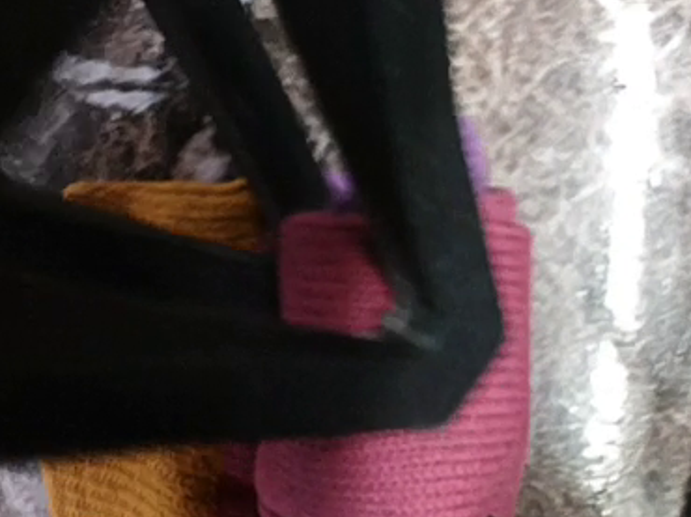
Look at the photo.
- Estimate the true distance between the surface at (469, 441) and the surface at (376, 282).
- approx. 25 millimetres
- Find the marble table. Give the pixel, then the depth in mm.
- (591, 38), 108 millimetres
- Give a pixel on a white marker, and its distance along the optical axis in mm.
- can't see any white marker
- Let me know whether the surface at (122, 58) is farther from the camera than 90 millimetres.
- yes
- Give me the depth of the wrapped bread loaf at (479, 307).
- can't see any wrapped bread loaf
